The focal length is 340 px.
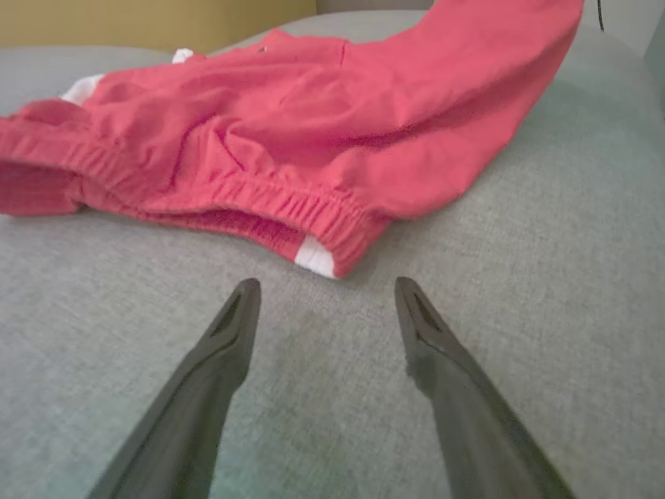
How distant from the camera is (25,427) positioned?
0.09 m

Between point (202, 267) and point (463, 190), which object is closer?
point (202, 267)

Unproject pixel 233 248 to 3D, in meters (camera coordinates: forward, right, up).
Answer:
(0.144, -0.042, 0.000)

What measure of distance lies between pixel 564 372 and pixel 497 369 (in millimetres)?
23

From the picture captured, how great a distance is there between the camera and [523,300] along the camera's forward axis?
0.12 meters

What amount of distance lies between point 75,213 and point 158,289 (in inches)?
3.37

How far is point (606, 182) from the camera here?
0.18 m

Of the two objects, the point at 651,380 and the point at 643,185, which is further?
the point at 643,185

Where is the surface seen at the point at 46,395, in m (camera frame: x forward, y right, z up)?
(0.100, -0.091, -0.046)

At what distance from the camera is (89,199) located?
0.492 feet

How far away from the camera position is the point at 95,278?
0.14 meters

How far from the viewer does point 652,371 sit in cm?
10.9

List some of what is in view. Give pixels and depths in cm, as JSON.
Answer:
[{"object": "garment", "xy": [271, 208], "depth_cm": 12.1}]

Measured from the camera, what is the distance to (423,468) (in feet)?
0.28

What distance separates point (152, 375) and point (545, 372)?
0.13m

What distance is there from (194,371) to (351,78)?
0.20 meters

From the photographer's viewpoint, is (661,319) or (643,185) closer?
(661,319)

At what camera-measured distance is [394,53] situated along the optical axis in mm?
232
